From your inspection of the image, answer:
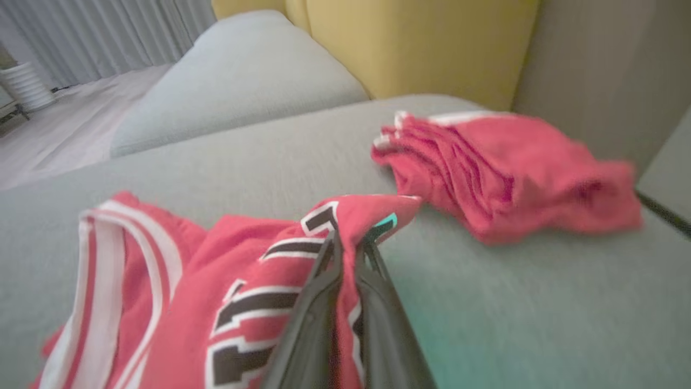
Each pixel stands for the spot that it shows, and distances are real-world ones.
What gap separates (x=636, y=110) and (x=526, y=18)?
252 millimetres

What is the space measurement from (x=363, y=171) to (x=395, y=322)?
7.85 inches

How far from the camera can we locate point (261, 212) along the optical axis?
21.9cm

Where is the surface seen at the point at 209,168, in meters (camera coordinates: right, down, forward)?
(-0.145, -0.051, 0.282)

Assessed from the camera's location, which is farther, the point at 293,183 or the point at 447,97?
the point at 447,97

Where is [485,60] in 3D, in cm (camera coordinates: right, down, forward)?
(27.5, -30.6, 51.6)

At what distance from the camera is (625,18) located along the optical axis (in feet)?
1.216

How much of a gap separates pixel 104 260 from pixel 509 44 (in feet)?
2.243

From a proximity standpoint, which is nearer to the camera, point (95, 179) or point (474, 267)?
point (474, 267)

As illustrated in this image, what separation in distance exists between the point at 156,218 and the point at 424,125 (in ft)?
0.637

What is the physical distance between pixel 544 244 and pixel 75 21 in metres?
4.151

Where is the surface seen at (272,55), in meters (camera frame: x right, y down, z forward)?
(-0.200, -0.438, 0.720)

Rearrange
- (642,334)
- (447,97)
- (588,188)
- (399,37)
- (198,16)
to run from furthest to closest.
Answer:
1. (198,16)
2. (399,37)
3. (447,97)
4. (588,188)
5. (642,334)

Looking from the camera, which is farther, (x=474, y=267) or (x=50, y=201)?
(x=50, y=201)

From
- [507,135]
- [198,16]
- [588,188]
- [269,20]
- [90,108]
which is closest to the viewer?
[588,188]

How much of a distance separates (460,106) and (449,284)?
306 mm

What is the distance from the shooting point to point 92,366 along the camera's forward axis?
12.3cm

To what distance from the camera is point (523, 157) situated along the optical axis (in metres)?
0.203

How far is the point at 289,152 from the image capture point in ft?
0.956

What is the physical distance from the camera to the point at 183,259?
5.55 inches

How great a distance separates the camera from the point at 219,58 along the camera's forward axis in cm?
79.2

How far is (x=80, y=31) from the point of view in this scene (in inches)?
99.40

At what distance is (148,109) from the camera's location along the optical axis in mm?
556
